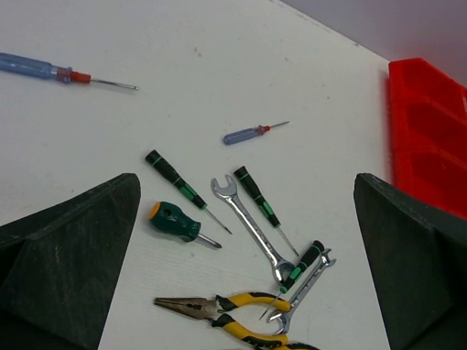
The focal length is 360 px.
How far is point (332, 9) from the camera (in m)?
0.760
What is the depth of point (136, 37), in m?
0.526
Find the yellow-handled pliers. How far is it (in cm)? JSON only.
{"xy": [195, 308], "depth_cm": 39.5}
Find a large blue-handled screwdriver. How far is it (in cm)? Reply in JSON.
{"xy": [5, 62], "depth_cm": 40.5}
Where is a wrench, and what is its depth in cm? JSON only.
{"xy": [282, 267], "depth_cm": 47.3}
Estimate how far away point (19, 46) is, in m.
0.433
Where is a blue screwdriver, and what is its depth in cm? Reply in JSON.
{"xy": [242, 136], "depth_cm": 53.1}
